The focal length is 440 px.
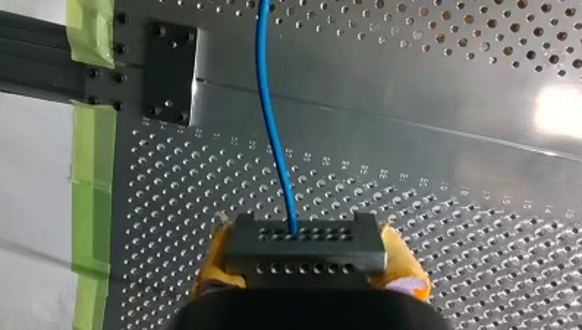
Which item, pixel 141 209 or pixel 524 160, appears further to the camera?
pixel 141 209

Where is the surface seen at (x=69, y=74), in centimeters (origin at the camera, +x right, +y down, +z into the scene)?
(-24.1, -9.9, 49.1)

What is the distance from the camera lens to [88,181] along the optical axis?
51.4 centimetres

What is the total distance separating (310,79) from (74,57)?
0.836ft

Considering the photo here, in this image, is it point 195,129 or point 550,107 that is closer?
point 550,107

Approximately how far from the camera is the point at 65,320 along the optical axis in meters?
0.578

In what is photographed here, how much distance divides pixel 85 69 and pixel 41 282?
0.936 ft

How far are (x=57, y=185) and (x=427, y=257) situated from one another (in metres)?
0.428

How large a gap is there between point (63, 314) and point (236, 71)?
397 millimetres

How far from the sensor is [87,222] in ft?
1.735

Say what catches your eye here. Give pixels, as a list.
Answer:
- black connector (305,248)
- blue cable (269,118)

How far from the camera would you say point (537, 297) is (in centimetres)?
44.5

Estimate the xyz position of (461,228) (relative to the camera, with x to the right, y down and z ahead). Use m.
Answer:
(0.172, 0.064, 0.443)

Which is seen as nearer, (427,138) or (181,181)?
(427,138)

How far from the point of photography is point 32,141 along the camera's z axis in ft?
1.699

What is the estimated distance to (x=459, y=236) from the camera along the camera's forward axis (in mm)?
446

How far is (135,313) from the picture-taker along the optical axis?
549 mm

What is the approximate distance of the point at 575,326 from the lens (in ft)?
1.460
